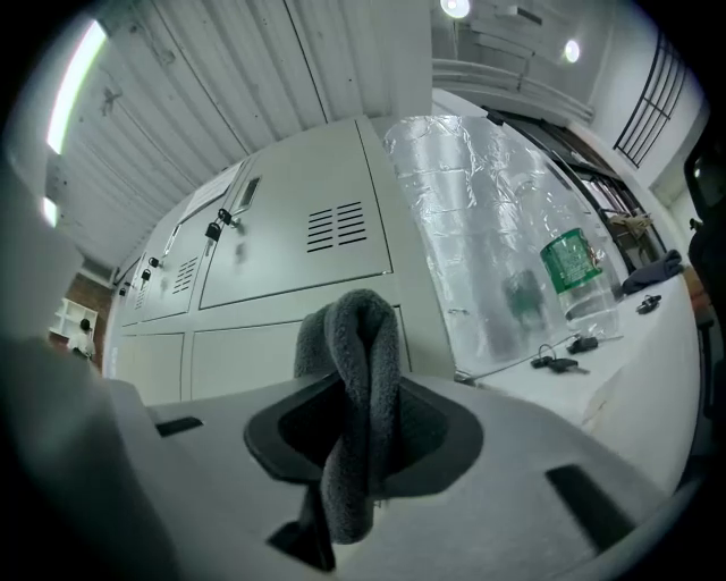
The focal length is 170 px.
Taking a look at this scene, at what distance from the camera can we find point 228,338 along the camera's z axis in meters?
0.159

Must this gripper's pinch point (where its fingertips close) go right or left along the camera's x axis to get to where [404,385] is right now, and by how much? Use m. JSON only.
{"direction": "right", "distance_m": 0.028}

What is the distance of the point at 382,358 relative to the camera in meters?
0.090

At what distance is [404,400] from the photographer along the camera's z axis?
77 mm

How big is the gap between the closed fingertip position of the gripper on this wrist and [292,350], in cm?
6.8

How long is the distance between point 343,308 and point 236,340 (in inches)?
5.79

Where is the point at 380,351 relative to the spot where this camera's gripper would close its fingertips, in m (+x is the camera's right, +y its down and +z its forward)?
(0.016, -0.017, -0.015)

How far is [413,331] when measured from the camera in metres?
0.131

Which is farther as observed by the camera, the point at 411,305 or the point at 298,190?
the point at 298,190

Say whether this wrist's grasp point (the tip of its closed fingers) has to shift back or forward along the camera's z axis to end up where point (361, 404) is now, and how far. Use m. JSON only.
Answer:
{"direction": "back", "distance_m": 0.026}

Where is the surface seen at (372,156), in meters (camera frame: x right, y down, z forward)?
(0.014, -0.204, 0.230)

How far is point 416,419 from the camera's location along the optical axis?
2.61 inches

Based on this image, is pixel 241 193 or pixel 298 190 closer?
pixel 298 190

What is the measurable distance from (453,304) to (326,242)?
166 mm

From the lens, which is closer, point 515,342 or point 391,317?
point 391,317

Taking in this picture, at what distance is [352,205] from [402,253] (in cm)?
8.9

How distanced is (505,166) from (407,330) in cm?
43.2

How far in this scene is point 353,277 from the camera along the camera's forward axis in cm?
15.8

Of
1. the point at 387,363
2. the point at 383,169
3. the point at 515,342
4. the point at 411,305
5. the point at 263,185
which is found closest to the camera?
the point at 387,363

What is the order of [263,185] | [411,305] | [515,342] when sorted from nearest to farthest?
[411,305] → [515,342] → [263,185]

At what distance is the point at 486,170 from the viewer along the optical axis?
26.7 cm

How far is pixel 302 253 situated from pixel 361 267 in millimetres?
70

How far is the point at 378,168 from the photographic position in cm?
21.4

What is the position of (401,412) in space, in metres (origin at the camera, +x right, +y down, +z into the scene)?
(0.020, 0.067, 0.078)

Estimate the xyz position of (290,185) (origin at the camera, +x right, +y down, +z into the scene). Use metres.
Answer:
(-0.116, -0.162, 0.239)

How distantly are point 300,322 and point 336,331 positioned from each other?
7.3 centimetres

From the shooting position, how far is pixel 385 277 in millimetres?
153
